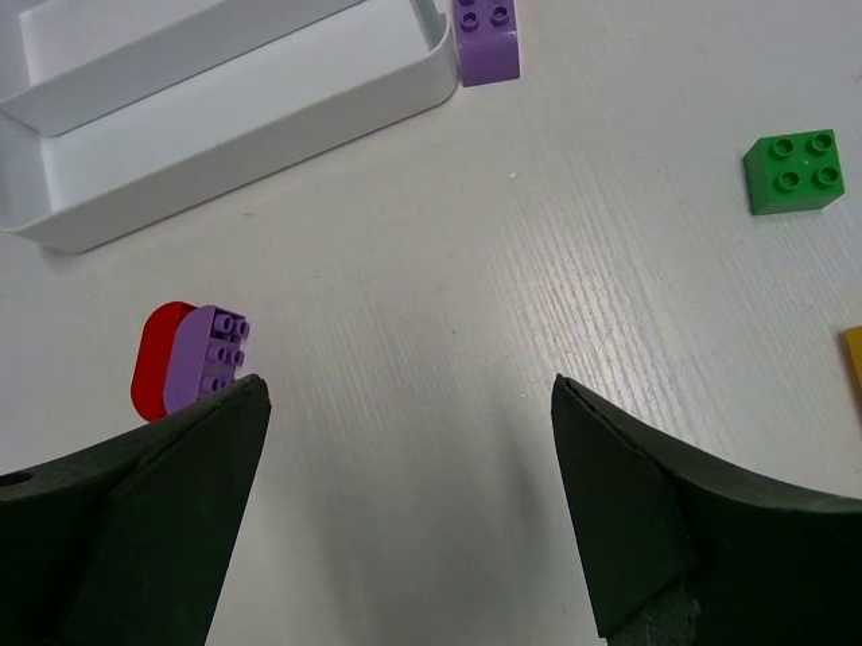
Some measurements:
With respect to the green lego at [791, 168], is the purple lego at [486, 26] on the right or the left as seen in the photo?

Left

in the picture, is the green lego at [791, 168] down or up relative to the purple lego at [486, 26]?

Down

